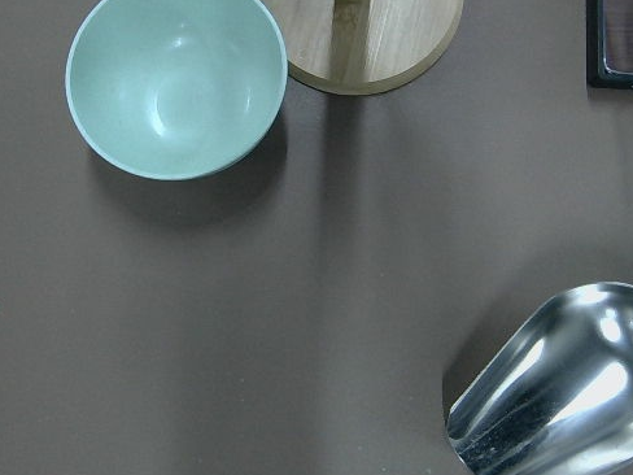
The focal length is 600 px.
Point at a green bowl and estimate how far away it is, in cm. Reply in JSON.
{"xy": [178, 59], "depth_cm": 41.1}
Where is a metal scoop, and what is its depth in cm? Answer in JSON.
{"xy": [596, 383], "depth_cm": 34.3}
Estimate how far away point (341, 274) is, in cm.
39.1
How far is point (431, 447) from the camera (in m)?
0.37
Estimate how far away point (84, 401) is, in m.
0.38
